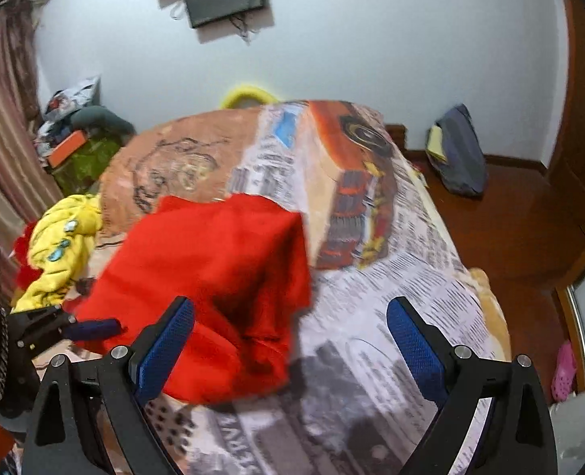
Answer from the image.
Tell me if the spot at 228,104 is farther away than the spot at 444,289. (Y/N)
Y
Please compute the straight-line distance between the spot at 228,104 and the spot at 444,289. I need it in centimeters.
129.5
Is the spot at 183,225 or is the spot at 338,180 the farther one from the camera?
spot at 338,180
What depth does the camera see the spot at 224,100 at? I need it in centimeters.
115.4
How far apart are the spot at 203,338 and the spot at 257,259 in real space, point to point? I need it in centimeters.
7.4
